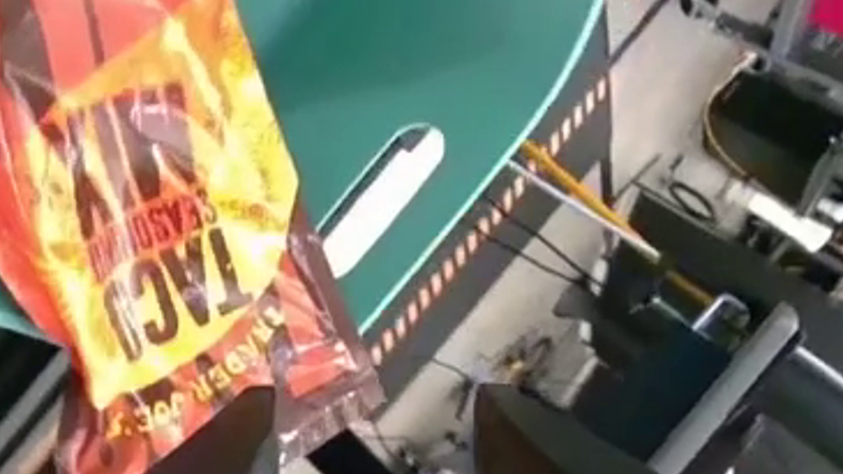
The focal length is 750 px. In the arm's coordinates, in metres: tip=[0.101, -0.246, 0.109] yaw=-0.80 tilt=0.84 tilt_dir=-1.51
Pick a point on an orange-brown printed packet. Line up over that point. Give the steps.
Orange-brown printed packet: pixel (130, 197)
Where the gripper would land: (138, 181)
Error right in the image ≈ -0.002 m
Error up in the image ≈ -0.002 m
Image right, in the arm's axes = (cos(yaw), sin(yaw)) = (cos(-0.80), sin(-0.80)) = (0.697, -0.717)
Image up, in the arm's axes = (-sin(yaw), cos(yaw)) = (0.717, 0.697)
Move = error right · image right + error up · image up = -0.002 · (0.697, -0.717) + (-0.002) · (0.717, 0.697) = (-0.003, 0.000) m
New position = tip + move = (0.101, -0.246) + (-0.003, 0.000) = (0.098, -0.246) m
Distance to move = √((-0.003)² + 0.000²) = 0.003 m
Already lined up (within 0.02 m)? 0.003 < 0.02, so yes
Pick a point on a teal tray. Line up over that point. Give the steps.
Teal tray: pixel (465, 24)
Where the gripper would land: (138, 181)
Error right in the image ≈ 0.093 m
Error up in the image ≈ -0.001 m
Image right, in the arm's axes = (cos(yaw), sin(yaw)) = (cos(-0.80), sin(-0.80)) = (0.697, -0.717)
Image up, in the arm's axes = (-sin(yaw), cos(yaw)) = (0.717, 0.697)
Move = error right · image right + error up · image up = 0.093 · (0.697, -0.717) + (-0.001) · (0.717, 0.697) = (0.064, -0.067) m
New position = tip + move = (0.101, -0.246) + (0.064, -0.067) = (0.165, -0.313) m
Distance to move = √(0.064² + (-0.067)²) = 0.093 m
Already lined up (within 0.02 m)? 0.093 ≥ 0.02, so no
